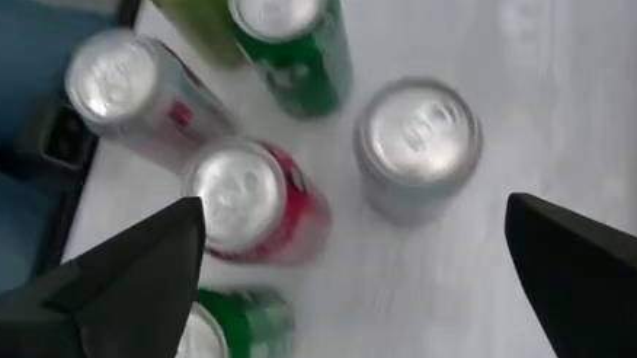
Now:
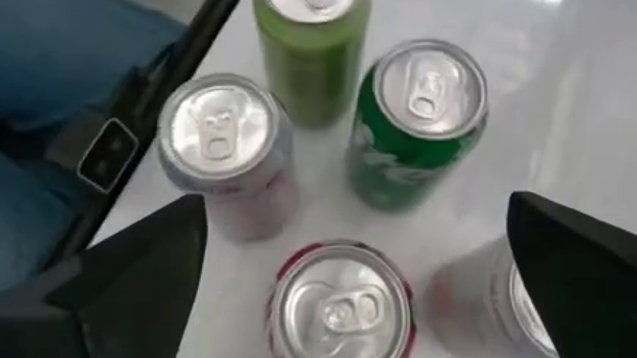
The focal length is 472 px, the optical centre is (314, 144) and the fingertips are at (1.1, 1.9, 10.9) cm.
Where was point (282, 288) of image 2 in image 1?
[186, 186]
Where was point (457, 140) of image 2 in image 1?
[311, 32]
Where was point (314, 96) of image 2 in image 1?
[222, 38]
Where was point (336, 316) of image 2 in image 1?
[229, 195]
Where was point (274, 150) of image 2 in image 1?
[163, 85]
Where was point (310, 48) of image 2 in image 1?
out of view
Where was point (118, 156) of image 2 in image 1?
[77, 135]
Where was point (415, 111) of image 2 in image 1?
[270, 19]
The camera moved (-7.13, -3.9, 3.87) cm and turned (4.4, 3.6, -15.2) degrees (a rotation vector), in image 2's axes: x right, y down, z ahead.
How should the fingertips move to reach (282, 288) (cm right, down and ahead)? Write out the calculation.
Match in image 1: (186, 186)
Lens distortion: small
With the camera's turn undone = (186, 186) rotated by (-4.4, -3.6, 15.2) degrees = (141, 183)
Parallax in x = 141 − 282 = -141 px
Pixels from centre = 141 − 314 = -173 px
Depth = (focal length × move right − pixels from centre × move ahead) ÷ parallax = (472 × (-7.13) − (-173) × 3.87) ÷ (-141) = (-3365.36 − (-669.51)) ÷ (-141) = -2695.85 ÷ (-141) = 19.1 cm
Right of the camera = (x − centre x) × depth ÷ focal length = (282 − 314) × 19.1 ÷ 472 = -1.3 cm
Down from the camera = (y − centre y) × depth ÷ focal length = (288 − 144) × 19.1 ÷ 472 = 5.8 cm
Offset = (right, down, depth) − fingertips = (-1.3, 5.8, 19.1) − (1.1, 1.9, 10.9) = (-2.4, 3.9, 8.2) cm
If I closed now, would that point be between the fingertips? no
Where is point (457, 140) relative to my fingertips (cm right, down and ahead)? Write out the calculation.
Match in image 1: (311, 32)
Lens distortion: small
With the camera's turn undone = (311, 32) rotated by (-4.4, -3.6, 15.2) degrees = (306, 68)
Parallax in x = 306 − 457 = -151 px
Pixels from centre = 306 − 314 = -8 px
Depth = (focal length × move right − pixels from centre × move ahead) ÷ parallax = (472 × (-7.13) − (-8) × 3.87) ÷ (-151) = (-3365.36 − (-30.96)) ÷ (-151) = -3334.4 ÷ (-151) = 22.1 cm
Right of the camera = (x − centre x) × depth ÷ focal length = (457 − 314) × 22.1 ÷ 472 = 6.7 cm
Down from the camera = (y − centre y) × depth ÷ focal length = (140 − 144) × 22.1 ÷ 472 = -0.2 cm
Offset = (right, down, depth) − fingertips = (6.7, -0.2, 22.1) − (1.1, 1.9, 10.9) = (5.6, -2.1, 11.2) cm
If I closed now, would that point be between the fingertips? no
